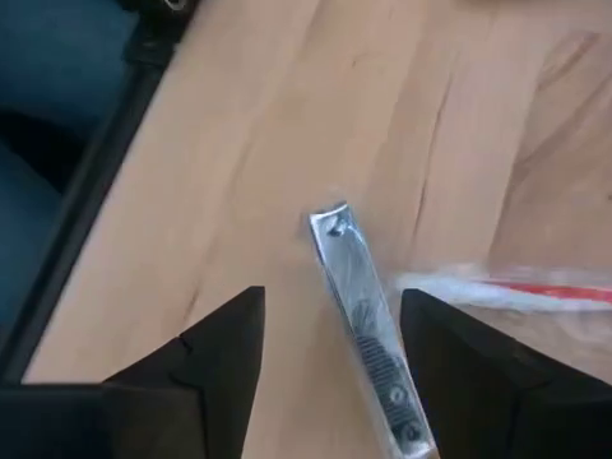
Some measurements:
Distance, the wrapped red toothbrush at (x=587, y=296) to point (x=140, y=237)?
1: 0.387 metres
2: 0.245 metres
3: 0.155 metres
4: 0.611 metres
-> 3
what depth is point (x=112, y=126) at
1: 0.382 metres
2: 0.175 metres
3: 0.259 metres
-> 2
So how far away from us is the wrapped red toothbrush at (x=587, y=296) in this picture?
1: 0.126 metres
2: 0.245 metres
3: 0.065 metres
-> 1
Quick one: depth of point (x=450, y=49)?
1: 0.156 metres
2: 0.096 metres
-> 1
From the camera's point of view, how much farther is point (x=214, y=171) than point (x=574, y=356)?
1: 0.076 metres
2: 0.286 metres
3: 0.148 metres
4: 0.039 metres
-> 4
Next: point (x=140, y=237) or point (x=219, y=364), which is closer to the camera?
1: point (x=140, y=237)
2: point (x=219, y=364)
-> 2
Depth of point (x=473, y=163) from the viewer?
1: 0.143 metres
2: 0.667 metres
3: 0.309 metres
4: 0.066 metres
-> 1
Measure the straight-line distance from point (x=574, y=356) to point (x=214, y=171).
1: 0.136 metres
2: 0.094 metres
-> 1
